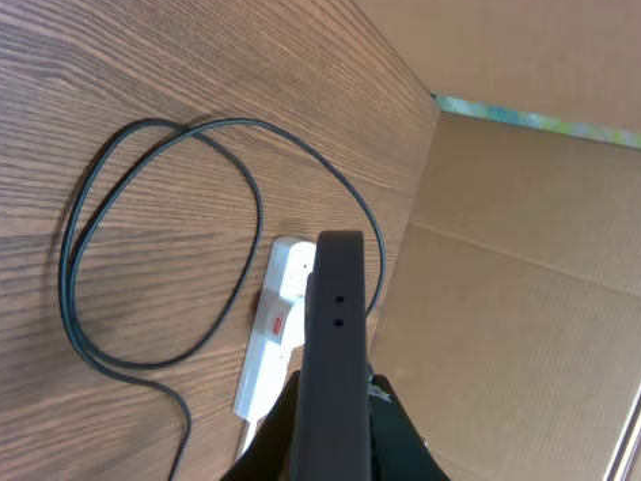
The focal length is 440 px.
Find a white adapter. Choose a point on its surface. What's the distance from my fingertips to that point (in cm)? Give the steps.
Where the fingertips would meet: pixel (340, 393), depth ≈ 9.5 cm
White adapter: pixel (279, 325), depth ≈ 44.1 cm
Forward = object depth - fingertip depth = 44.1 - 9.5 = 34.6 cm
Right of the fingertips ≈ -6.5 cm
Down from the fingertips ≈ 5.4 cm
Total distance = √(forward² + right² + down²) = √(34.6² + (-6.5)² + 5.4²) = 35.6 cm
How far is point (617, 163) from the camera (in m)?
0.674
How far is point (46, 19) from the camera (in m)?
0.225
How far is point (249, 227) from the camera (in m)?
0.421
